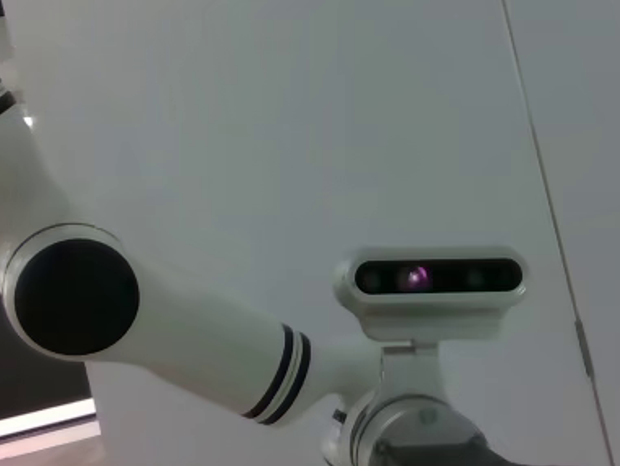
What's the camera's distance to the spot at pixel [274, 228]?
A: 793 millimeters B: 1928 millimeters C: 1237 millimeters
A
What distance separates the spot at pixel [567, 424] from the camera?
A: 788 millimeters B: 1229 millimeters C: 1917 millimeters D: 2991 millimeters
A
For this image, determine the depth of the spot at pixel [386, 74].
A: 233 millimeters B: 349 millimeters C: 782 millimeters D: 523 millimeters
C
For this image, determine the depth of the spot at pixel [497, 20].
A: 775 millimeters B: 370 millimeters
A
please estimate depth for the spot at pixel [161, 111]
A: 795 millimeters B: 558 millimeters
A
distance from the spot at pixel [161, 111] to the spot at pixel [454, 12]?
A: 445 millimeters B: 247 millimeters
B
